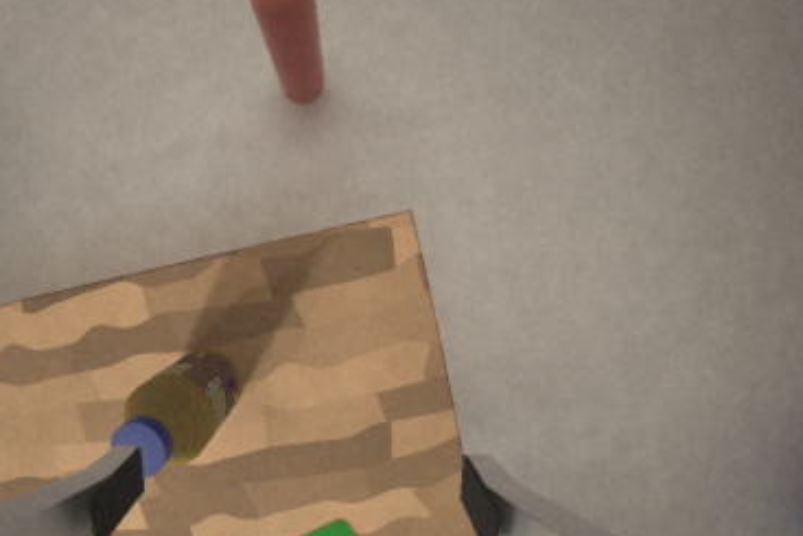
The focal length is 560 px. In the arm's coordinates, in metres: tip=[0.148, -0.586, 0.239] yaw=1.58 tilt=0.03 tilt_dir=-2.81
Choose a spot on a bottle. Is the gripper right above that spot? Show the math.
Bottle: at (180, 410)
Where the gripper would land: (326, 337)
Gap right in the picture: about -0.076 m
Gap up in the picture: about -0.023 m
Picture right, in the arm's axes = (cos(yaw), sin(yaw)) = (cos(1.58), sin(1.58)) = (-0.009, 1.000)
Picture up, in the arm's axes = (-sin(yaw), cos(yaw)) = (-1.000, -0.009)
Move = gap right * picture right + gap up * picture up = -0.076 * (-0.009, 1.000) + (-0.023) * (-1.000, -0.009) = (0.024, -0.076) m
Goal = tip + move = (0.148, -0.586) + (0.024, -0.076) = (0.172, -0.662) m
Distance to move = sqrt(0.024^2 + (-0.076)^2) = 0.080 m
Lined up (within 0.02 m)? 0.080 >= 0.02, so no
